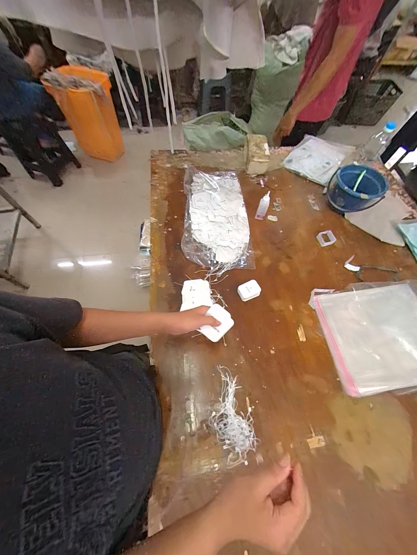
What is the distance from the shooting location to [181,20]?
45.3cm

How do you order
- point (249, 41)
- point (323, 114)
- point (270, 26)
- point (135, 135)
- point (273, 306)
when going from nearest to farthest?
point (249, 41), point (273, 306), point (323, 114), point (270, 26), point (135, 135)

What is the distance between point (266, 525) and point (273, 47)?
2.292 meters

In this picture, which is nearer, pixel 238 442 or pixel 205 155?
pixel 238 442

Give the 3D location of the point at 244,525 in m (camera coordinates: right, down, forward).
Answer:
(0.043, 0.298, 0.241)

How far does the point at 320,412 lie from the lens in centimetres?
55.2

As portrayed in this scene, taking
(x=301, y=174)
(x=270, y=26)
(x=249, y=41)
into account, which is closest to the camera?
(x=249, y=41)

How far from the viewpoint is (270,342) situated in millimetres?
641

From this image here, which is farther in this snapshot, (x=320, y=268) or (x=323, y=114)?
(x=323, y=114)

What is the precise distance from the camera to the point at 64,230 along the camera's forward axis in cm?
167.5

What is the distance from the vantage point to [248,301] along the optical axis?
702mm

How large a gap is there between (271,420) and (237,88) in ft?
8.901

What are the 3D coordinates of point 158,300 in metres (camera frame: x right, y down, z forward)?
(-0.170, 0.078, 0.689)

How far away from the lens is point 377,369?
0.599 metres

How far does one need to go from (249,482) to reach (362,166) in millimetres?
1087

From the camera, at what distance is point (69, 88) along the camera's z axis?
1.584m

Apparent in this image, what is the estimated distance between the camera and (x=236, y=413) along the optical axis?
1.789 ft

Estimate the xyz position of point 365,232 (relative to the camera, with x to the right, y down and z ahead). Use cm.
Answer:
(65.6, -19.1, 84.1)

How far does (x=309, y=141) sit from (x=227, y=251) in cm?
83.3

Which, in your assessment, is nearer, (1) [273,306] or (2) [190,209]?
(1) [273,306]

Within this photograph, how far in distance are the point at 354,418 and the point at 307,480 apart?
201 mm

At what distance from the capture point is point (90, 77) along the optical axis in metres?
1.533

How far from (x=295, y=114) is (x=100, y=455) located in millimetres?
1531
